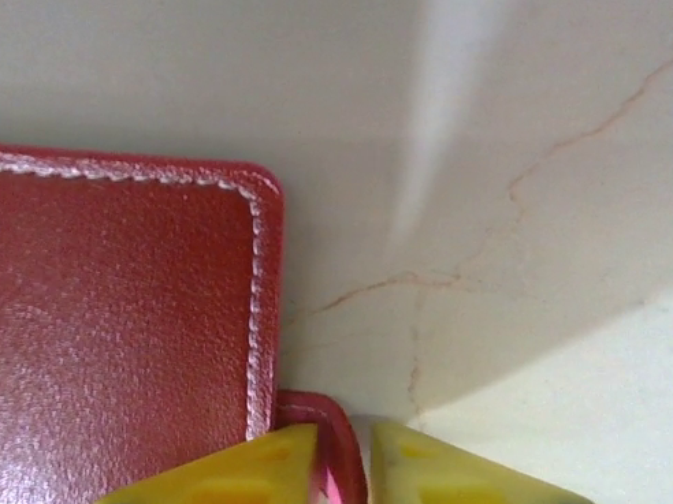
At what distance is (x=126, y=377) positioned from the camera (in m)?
0.084

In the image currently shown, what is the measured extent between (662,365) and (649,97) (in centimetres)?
4.5

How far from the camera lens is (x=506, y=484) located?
0.069 metres

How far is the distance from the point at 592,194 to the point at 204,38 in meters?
0.058

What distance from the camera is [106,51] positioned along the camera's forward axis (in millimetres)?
69

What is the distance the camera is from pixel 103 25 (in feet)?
0.223

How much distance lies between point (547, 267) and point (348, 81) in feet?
0.134

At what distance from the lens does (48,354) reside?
8.3cm

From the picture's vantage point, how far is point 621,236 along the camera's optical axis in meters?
0.080

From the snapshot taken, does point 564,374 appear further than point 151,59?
Yes

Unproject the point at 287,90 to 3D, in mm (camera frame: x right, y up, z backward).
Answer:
(-6, 21, -71)

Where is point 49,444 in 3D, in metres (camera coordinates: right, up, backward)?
(-0.048, -0.032, -0.089)

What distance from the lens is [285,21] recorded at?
6.8 cm

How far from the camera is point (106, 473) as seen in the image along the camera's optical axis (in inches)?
3.56

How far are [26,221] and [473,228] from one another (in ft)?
0.210

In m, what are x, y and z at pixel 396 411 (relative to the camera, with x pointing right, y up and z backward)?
(0.010, -0.028, -0.093)

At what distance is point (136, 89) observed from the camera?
0.071 meters

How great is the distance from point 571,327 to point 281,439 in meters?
0.049

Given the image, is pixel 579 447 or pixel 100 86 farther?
pixel 579 447
